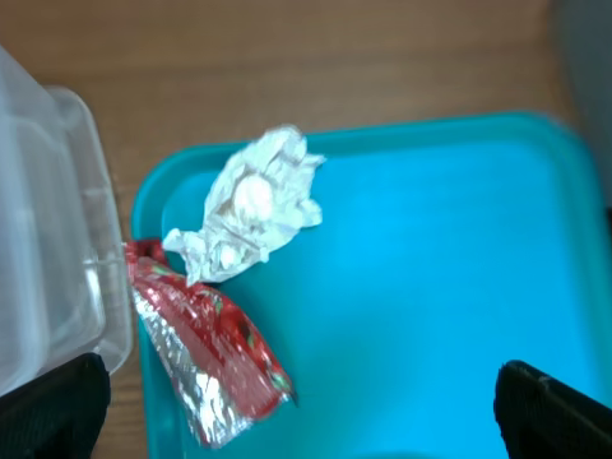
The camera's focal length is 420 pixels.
[request] I need the 3D location of the red packet in the camera's coordinate frame (x forward, y left, z up). What is it in millimetres?
[reply] (235, 41, -89)
